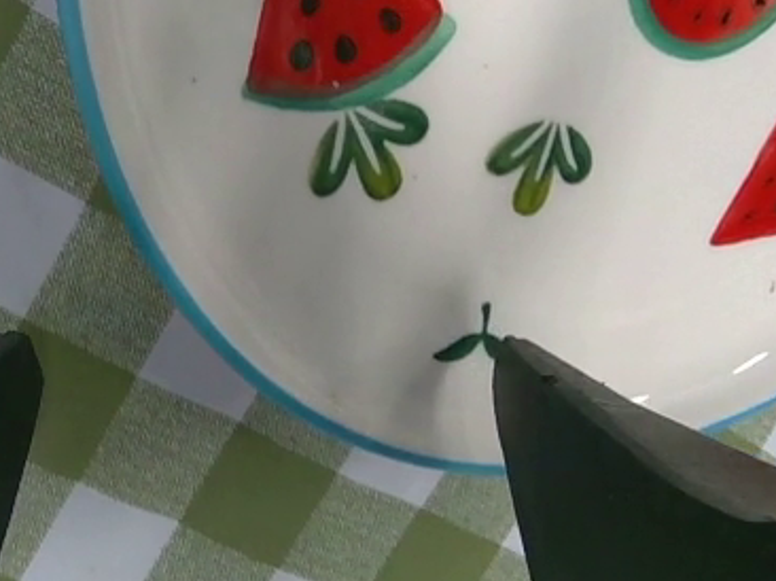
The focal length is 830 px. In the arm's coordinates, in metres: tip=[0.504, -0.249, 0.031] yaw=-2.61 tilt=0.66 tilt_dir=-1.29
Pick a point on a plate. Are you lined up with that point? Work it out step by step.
Plate: pixel (554, 60)
Where the gripper would land if lowered vertically: (261, 348)
Offset right in the picture ≈ 0.056 m
Offset up in the picture ≈ 0.050 m
Picture right, in the arm's axes = (cos(yaw), sin(yaw)) = (cos(-2.61), sin(-2.61)) = (-0.862, -0.507)
Picture up, in the arm's axes = (-sin(yaw), cos(yaw)) = (0.507, -0.862)
Move = offset right × picture right + offset up × picture up = 0.056 × (-0.862, -0.507) + 0.050 × (0.507, -0.862) = (-0.023, -0.071) m
Target = tip + move = (0.504, -0.249) + (-0.023, -0.071) = (0.481, -0.320) m
Length of the move = √((-0.023)² + (-0.071)²) = 0.075 m
Lined up (within 0.02 m)? 0.075 ≥ 0.02, so no
